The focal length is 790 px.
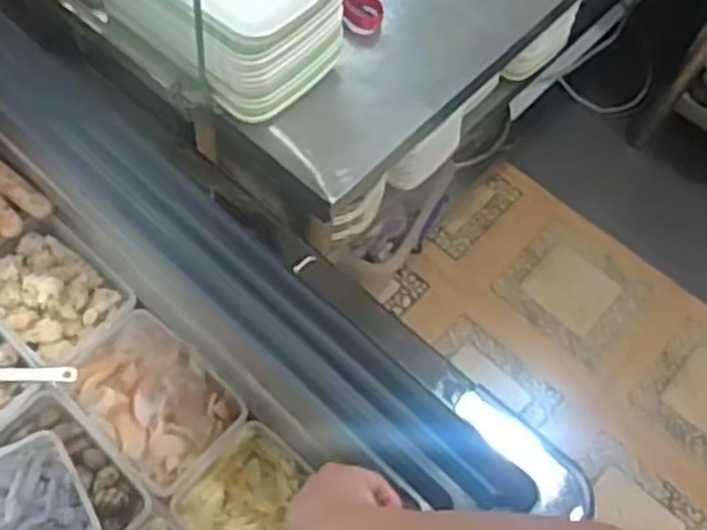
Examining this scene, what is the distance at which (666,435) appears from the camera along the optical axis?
4.680 ft

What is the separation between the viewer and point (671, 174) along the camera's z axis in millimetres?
1701

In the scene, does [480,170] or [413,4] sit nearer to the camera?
[413,4]

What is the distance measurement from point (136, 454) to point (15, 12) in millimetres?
471

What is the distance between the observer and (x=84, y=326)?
33.81 inches

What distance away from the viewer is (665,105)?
1.591 m

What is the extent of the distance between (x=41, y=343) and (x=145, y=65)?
1.112 feet

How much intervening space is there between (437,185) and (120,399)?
56.4 centimetres

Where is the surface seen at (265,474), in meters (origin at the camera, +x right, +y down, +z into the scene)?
(-0.093, 0.209, 0.819)

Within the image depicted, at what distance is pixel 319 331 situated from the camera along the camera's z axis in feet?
2.223

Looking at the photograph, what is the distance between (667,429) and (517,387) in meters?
0.245

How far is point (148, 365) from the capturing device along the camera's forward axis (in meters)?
0.839

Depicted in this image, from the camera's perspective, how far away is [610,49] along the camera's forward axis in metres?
1.623

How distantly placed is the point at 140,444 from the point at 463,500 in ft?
1.134

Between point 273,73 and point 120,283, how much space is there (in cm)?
34.0

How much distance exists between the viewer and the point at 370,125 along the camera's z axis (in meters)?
0.748

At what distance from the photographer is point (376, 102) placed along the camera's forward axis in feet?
2.503

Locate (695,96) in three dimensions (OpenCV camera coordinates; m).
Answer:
(0.603, -0.309, 1.493)

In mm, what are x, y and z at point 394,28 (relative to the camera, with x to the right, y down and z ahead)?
(39, -241, 796)

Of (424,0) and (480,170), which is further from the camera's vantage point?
(480,170)
